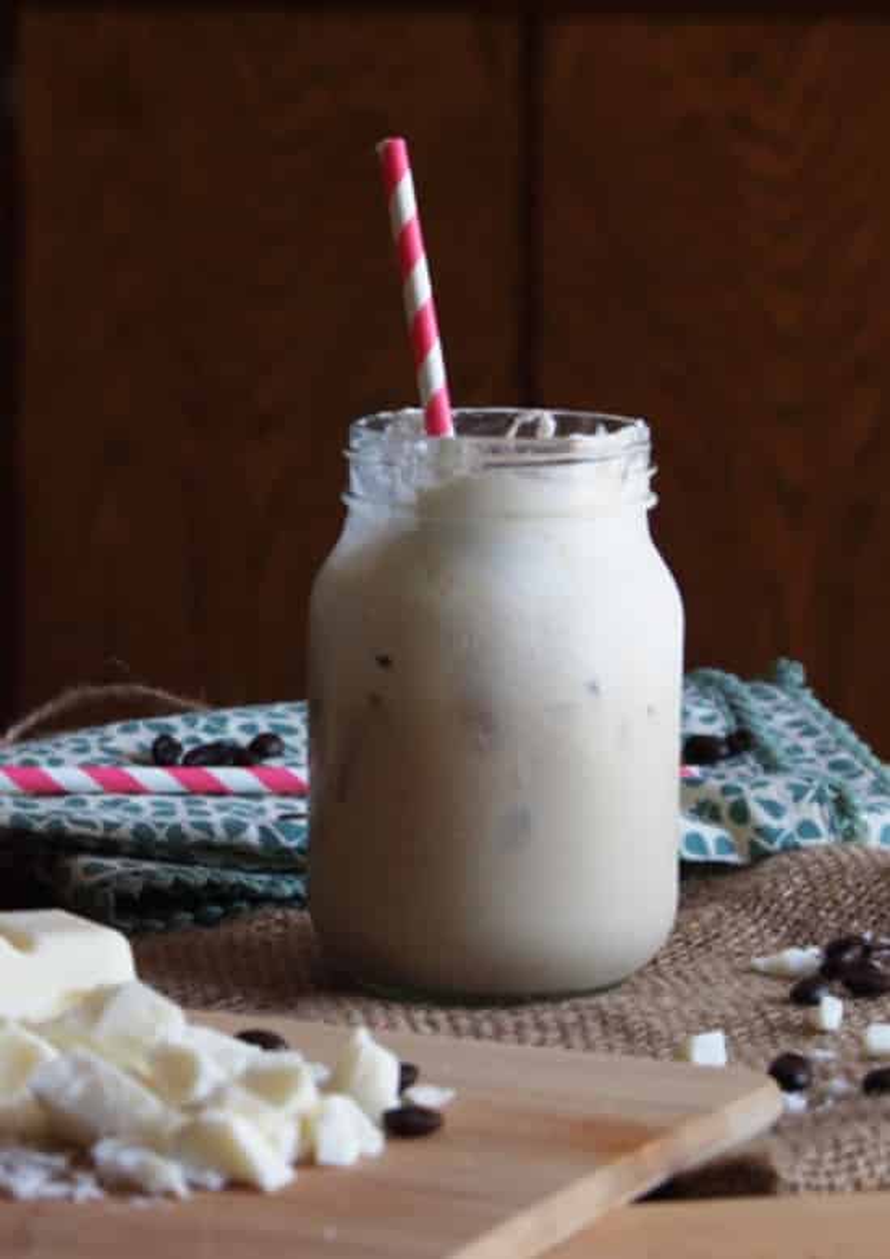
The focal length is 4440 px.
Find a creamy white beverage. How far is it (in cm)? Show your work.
Pixel: (494, 707)
Endpoints: (489, 994), (504, 411)
Span in the image = sqrt((504 - 489)^2 + (994 - 411)^2) = 583 px
Actual span ≈ 12.4 cm
Depth = focal length * actual span / span in the image = 4440 * 12.4 / 583 = 94.4 cm
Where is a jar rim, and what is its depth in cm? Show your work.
Pixel: (510, 436)
Endpoints: (351, 429), (649, 436)
Span in the image = sqrt((649 - 351)^2 + (436 - 429)^2) = 298 px
Actual span ≈ 6.5 cm
Depth = focal length * actual span / span in the image = 4440 * 6.5 / 298 = 96.8 cm
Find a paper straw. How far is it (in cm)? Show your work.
Pixel: (416, 287)
Endpoints: (390, 141), (442, 436)
Span in the image = sqrt((442 - 390)^2 + (436 - 141)^2) = 300 px
Actual span ≈ 6.5 cm
Depth = focal length * actual span / span in the image = 4440 * 6.5 / 300 = 96.2 cm
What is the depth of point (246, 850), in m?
1.053
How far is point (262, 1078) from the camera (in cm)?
81.5
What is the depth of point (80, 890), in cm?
102.9
